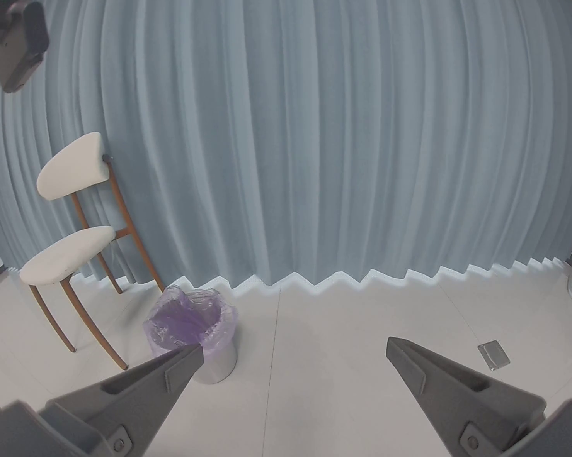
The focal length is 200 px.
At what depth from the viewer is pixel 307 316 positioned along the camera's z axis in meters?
0.740

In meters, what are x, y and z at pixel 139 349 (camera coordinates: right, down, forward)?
(-0.596, 0.468, 0.607)

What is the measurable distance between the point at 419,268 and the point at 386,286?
0.616 ft

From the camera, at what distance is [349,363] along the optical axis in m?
0.538

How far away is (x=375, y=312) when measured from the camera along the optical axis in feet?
2.340

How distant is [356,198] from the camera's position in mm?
745

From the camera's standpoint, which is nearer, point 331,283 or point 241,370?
point 241,370

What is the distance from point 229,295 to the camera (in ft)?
2.928

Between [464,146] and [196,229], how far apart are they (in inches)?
45.82

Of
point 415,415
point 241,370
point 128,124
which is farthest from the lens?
point 128,124

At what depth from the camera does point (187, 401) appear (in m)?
0.444

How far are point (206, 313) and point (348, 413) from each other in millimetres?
495

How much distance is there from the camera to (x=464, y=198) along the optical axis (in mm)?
651

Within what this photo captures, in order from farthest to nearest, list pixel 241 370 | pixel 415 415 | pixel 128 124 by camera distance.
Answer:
pixel 128 124 > pixel 241 370 > pixel 415 415

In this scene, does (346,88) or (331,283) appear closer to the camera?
(346,88)

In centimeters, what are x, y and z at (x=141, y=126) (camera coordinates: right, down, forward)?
(-60.3, -43.8, 68.9)

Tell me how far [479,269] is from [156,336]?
1.454m

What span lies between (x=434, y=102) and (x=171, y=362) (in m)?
0.887

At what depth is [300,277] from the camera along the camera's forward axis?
3.176 feet

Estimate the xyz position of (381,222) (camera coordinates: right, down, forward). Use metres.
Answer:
(0.389, -0.029, 0.766)

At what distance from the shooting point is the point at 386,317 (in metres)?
0.682

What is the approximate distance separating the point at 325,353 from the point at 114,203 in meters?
1.092
